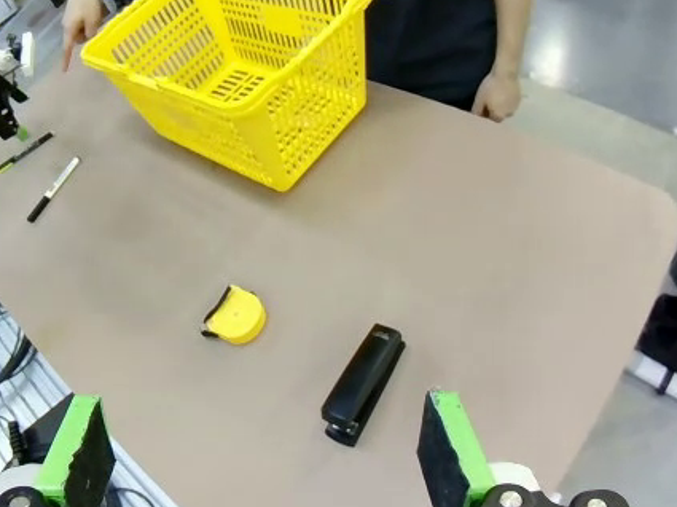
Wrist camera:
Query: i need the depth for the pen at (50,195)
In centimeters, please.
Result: 89.9
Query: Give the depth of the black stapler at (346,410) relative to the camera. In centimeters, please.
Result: 50.0
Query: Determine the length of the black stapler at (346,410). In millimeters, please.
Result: 120
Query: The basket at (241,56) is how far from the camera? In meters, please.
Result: 0.924
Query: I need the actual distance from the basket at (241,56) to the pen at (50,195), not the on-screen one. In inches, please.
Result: 15.3
